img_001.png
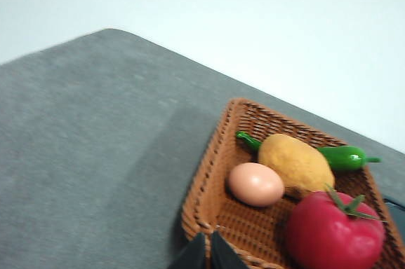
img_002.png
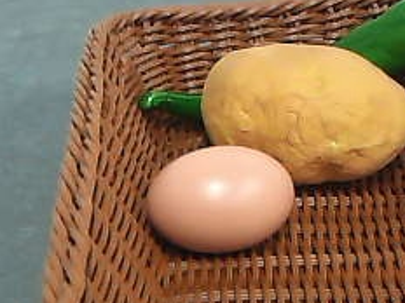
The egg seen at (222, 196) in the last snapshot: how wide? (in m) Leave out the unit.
0.059

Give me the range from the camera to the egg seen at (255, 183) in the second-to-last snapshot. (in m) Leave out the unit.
0.311

